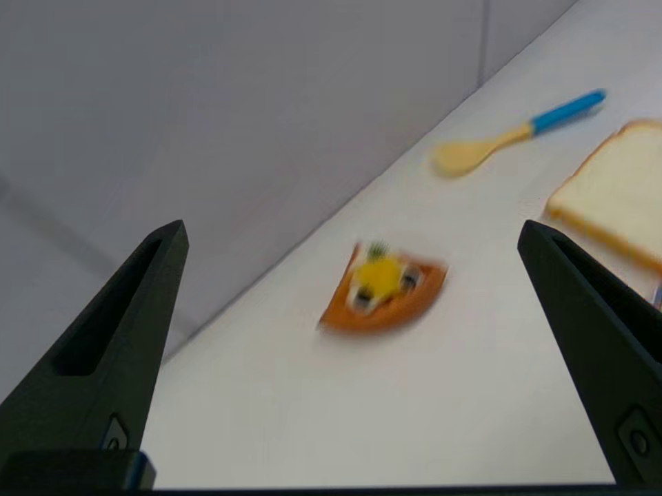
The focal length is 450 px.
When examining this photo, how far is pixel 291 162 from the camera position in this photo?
0.389 meters

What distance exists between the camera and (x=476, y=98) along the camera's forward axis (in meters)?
0.506

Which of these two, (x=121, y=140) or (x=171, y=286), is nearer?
(x=171, y=286)

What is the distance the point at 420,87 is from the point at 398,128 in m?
0.044

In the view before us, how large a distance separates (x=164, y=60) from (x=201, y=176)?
3.48 inches

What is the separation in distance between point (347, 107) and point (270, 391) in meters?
0.259

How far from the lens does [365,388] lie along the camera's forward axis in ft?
1.212

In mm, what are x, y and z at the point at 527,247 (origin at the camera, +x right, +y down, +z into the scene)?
(53, 0, 119)

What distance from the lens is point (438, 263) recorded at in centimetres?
41.3

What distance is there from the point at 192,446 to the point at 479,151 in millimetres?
394

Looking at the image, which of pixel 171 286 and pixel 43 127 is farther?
pixel 43 127

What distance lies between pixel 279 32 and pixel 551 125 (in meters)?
0.300

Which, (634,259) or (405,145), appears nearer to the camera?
(634,259)

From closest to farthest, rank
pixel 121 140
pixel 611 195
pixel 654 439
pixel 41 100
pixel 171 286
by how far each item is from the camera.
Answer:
1. pixel 654 439
2. pixel 171 286
3. pixel 41 100
4. pixel 121 140
5. pixel 611 195

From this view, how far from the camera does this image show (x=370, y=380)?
0.372 metres

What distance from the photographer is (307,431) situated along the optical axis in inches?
14.25

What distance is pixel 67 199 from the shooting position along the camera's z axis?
28.0 centimetres

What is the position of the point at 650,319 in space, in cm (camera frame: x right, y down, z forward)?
(6.1, 1.4, 8.5)

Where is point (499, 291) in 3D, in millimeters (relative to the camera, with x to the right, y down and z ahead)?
(146, 37, 386)

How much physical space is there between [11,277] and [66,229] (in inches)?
1.82

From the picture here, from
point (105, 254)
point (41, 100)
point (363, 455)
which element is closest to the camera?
point (41, 100)

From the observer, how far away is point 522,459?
31.9 centimetres

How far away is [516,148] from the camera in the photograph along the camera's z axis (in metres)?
0.458
